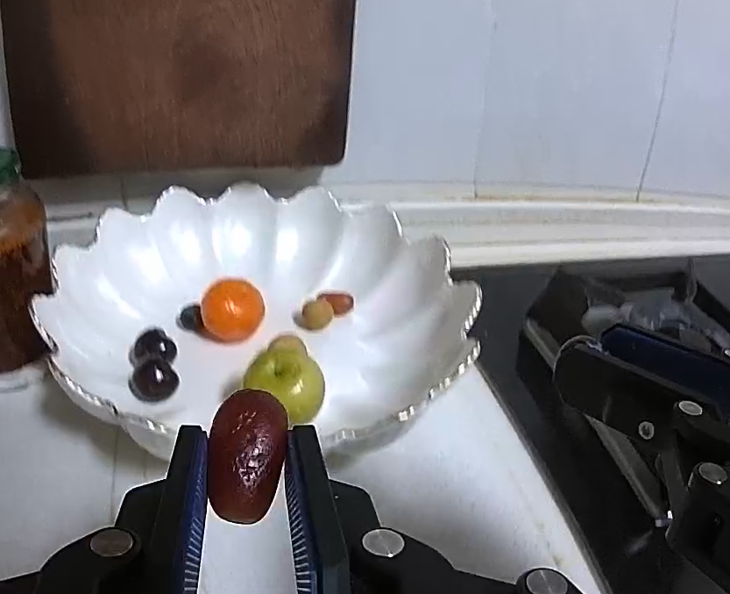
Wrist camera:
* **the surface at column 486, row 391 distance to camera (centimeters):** 37.7
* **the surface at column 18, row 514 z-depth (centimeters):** 23.5
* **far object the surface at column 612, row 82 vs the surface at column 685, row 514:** surface at column 612, row 82
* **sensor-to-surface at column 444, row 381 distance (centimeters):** 28.8
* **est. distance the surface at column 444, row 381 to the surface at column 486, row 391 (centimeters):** 10.2
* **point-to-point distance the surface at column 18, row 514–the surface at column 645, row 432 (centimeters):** 29.6
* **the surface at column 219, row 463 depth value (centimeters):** 11.2
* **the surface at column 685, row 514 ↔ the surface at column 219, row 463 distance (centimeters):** 10.5
